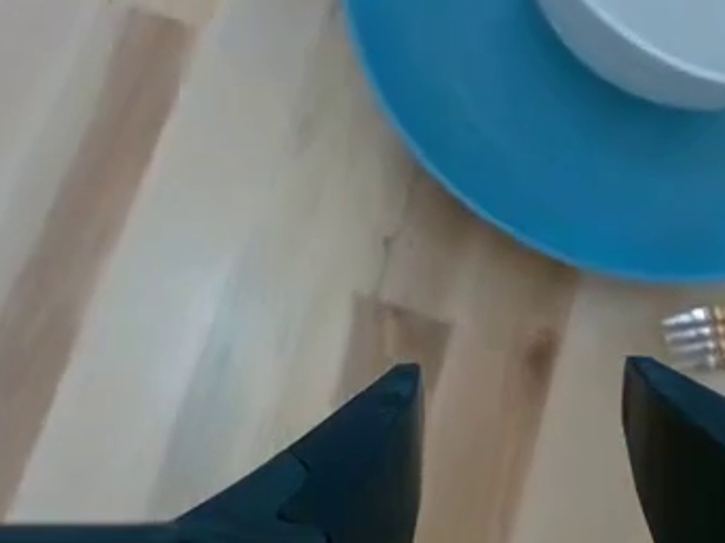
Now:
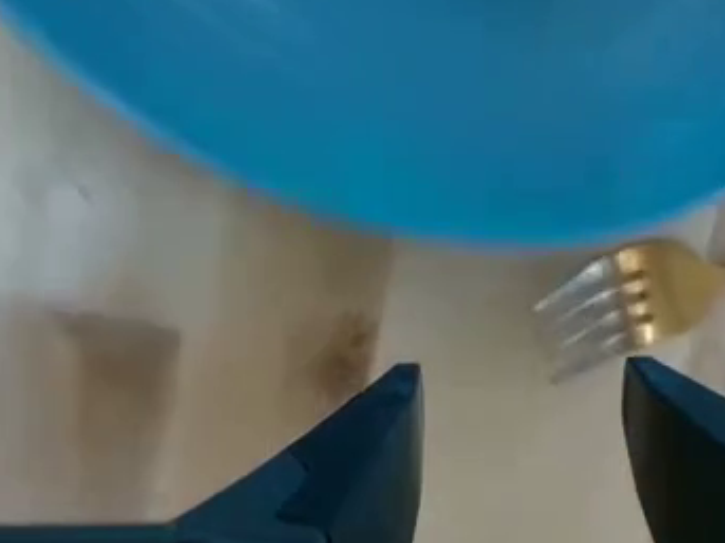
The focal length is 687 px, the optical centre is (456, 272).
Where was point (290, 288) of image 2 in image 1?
[514, 305]
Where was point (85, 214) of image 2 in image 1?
[410, 253]
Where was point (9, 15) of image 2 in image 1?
[416, 146]
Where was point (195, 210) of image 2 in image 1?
[466, 256]
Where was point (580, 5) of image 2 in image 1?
[691, 156]
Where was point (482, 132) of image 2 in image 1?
[632, 222]
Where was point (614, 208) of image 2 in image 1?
[710, 265]
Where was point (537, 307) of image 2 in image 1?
[661, 334]
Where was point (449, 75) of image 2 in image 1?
[612, 191]
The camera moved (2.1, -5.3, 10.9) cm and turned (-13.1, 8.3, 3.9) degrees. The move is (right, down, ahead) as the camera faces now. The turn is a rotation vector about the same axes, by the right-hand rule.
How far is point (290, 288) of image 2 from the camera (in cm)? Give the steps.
In image 1: (514, 305)
Lens distortion: small
Corrected for the turn = (514, 305) rotated by (13.1, -8.3, -3.9) degrees = (411, 146)
Disparity in y = 146 - 288 = -142 px
Pixels from centre = 146 - 272 = -126 px
Depth = (focal length × move down - pixels from centre × move ahead) / disparity = (687 × (-5.3) - (-126) × 10.9) / (-142) = (-3641.1 - (-1373.4)) / (-142) = -2267.7 / (-142) = 16.0 cm
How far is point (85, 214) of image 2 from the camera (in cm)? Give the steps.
In image 1: (410, 253)
Lens distortion: small
Corrected for the turn = (410, 253) rotated by (13.1, -8.3, -3.9) degrees = (298, 97)
Disparity in x = 298 - 85 = 213 px
Pixels from centre = 298 - 456 = -158 px
Depth = (focal length × move right - pixels from centre × move ahead) / disparity = (687 × 2.1 - (-158) × 10.9) / 213 = (1442.7 - (-1722.2)) / 213 = 3164.9 / 213 = 14.9 cm
